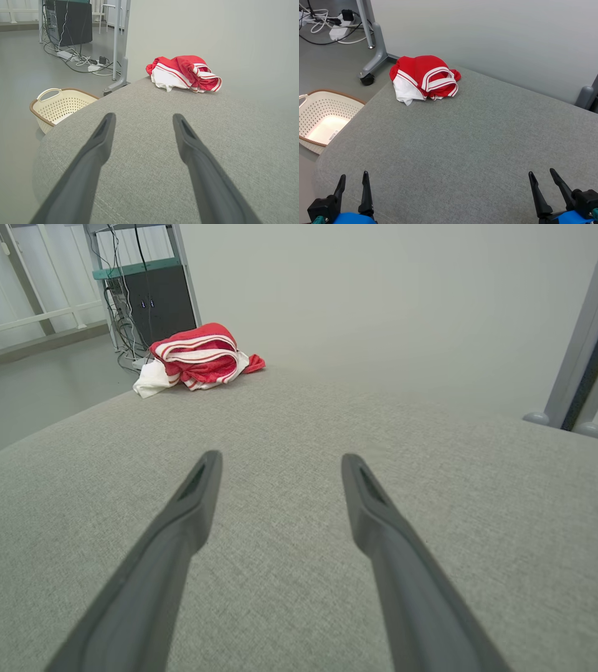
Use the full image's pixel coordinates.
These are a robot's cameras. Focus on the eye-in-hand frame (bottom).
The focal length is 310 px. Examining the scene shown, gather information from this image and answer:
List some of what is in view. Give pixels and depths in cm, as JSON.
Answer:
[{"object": "garment", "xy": [196, 358], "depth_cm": 43.3}]

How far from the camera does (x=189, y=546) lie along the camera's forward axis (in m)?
0.08

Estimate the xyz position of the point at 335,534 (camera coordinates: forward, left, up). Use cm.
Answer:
(20.7, -2.5, -5.8)

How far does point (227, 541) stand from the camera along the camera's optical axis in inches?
8.23

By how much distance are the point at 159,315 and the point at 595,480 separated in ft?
7.88

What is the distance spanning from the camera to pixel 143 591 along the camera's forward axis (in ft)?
0.20

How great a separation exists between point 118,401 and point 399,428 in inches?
15.68

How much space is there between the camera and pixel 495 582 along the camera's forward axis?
0.565 feet

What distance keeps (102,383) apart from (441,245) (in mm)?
1895

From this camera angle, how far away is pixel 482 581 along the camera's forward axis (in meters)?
0.17

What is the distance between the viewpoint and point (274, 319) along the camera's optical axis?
0.84 meters

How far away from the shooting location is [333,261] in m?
0.66

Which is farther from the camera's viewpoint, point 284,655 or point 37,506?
point 37,506

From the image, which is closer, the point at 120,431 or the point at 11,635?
the point at 11,635

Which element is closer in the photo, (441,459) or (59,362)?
(441,459)

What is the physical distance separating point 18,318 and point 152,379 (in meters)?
2.83

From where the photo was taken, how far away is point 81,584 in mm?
197

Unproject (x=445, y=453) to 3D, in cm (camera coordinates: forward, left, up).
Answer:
(27.5, -12.9, -0.5)
